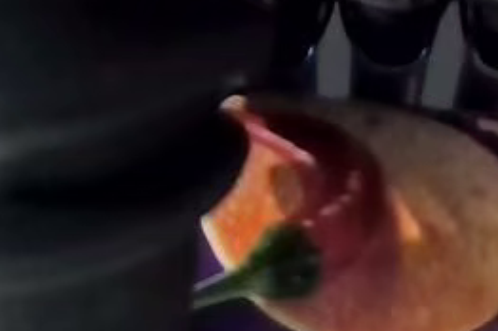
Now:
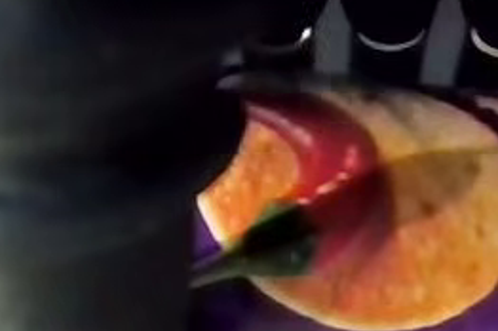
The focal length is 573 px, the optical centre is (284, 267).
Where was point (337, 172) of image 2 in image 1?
moved
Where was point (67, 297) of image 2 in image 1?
on the gripper
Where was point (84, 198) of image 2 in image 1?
on the gripper
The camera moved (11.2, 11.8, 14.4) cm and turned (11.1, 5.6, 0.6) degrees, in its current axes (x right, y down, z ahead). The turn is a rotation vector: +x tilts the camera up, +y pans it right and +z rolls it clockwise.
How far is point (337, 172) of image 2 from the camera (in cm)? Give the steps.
Same point in image 1: it moved, so can't triangulate
Depth: about 8.1 cm
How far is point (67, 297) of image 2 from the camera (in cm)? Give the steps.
Same point in image 1: it moves with the camera, so can't triangulate
Depth: about 5.6 cm
